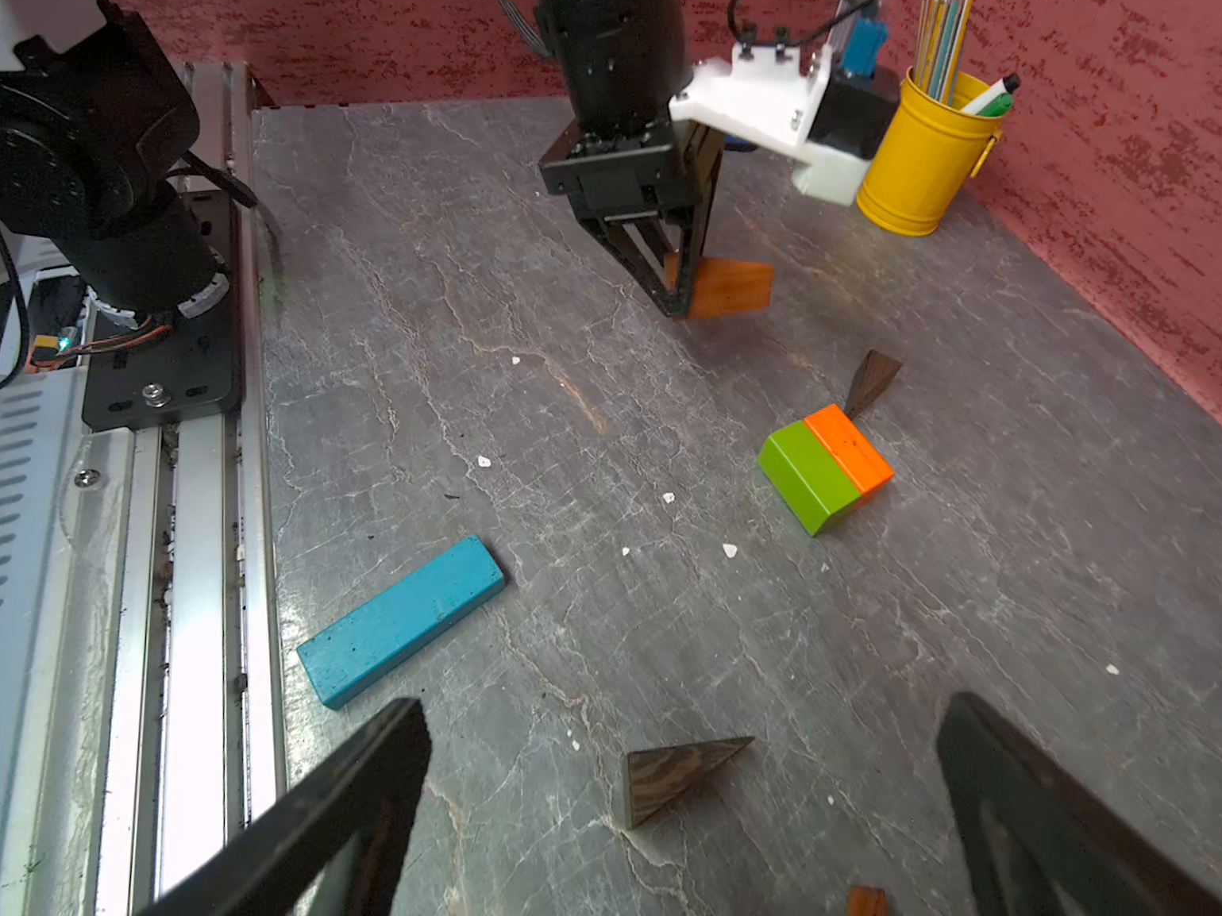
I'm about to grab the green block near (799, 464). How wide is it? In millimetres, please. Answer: approximately 39 mm
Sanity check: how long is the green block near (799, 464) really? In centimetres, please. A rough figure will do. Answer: approximately 6 cm
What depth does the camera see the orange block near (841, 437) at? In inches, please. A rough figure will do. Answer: approximately 14 in
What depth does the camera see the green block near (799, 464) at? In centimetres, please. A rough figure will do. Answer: approximately 33 cm
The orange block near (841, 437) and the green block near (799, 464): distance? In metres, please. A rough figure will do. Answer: approximately 0.04 m
